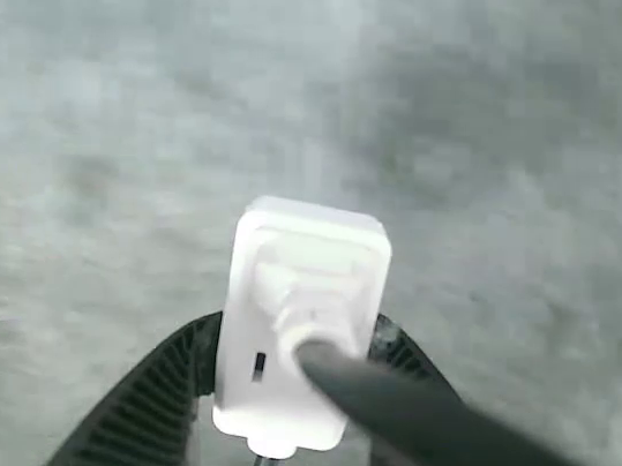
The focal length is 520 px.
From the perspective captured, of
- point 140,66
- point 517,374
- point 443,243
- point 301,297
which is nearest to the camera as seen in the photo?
point 301,297

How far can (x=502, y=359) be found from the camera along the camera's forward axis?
0.682ft

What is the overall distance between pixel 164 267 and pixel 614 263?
0.16 metres

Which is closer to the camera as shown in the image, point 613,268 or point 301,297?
point 301,297

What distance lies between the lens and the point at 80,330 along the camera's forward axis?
204 millimetres

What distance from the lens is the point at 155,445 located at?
86 mm

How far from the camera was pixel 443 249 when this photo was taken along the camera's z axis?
7.44 inches

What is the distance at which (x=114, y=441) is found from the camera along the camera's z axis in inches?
3.32

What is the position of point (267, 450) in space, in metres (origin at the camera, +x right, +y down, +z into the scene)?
(-0.010, 0.048, 0.114)

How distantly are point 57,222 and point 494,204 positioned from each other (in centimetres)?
15.4

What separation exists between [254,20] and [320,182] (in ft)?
0.18

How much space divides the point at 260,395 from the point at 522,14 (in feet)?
0.43

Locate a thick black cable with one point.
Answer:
(429,415)

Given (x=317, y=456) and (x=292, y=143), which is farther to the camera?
(x=317, y=456)

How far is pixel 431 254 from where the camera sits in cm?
19.0

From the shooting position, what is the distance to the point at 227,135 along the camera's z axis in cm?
17.3

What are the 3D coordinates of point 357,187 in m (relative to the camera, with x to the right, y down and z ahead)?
(0.016, -0.016, 0.180)

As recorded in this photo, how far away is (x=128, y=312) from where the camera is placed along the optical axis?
200 mm
